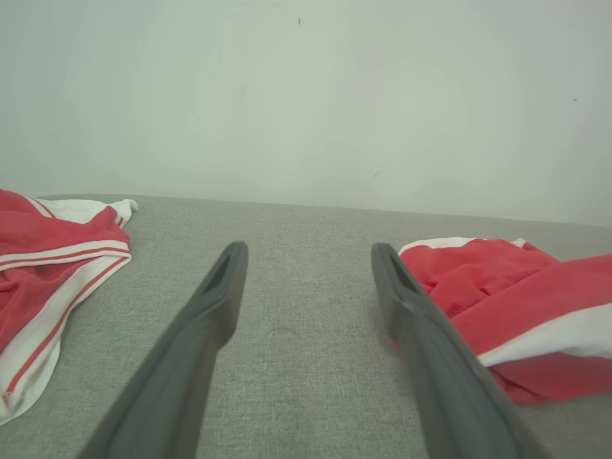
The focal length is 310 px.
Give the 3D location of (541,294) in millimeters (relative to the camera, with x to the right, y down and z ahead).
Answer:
(160, 44, 207)

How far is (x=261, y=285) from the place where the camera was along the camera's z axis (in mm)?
274

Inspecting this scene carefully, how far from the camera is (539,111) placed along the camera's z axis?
62.9 centimetres

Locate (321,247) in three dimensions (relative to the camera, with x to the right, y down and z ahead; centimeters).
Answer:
(1.8, 2.0, 34.2)

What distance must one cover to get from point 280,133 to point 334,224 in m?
0.266

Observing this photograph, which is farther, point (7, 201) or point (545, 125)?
point (545, 125)

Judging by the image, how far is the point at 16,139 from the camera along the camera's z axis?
53.2cm

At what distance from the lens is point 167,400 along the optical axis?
0.056 m

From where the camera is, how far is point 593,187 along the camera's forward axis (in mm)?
729

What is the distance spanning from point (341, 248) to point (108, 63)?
49.8 centimetres

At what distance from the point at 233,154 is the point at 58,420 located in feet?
1.641

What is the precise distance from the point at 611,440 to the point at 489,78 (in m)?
0.599

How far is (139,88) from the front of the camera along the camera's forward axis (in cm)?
52.5

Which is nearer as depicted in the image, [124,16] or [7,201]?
[7,201]

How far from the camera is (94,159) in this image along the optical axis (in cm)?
56.6

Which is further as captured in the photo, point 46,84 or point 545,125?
point 545,125

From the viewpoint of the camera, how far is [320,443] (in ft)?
0.564

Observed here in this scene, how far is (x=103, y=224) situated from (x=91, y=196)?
0.197 metres

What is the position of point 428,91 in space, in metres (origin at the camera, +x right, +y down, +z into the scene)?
(0.228, -0.258, 0.587)

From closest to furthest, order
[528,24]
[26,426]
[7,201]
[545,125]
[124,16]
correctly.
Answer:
[26,426] → [7,201] → [124,16] → [528,24] → [545,125]

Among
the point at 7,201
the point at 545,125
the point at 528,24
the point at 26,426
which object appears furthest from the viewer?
the point at 545,125

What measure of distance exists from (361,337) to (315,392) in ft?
0.195

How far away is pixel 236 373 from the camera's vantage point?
20.1 centimetres
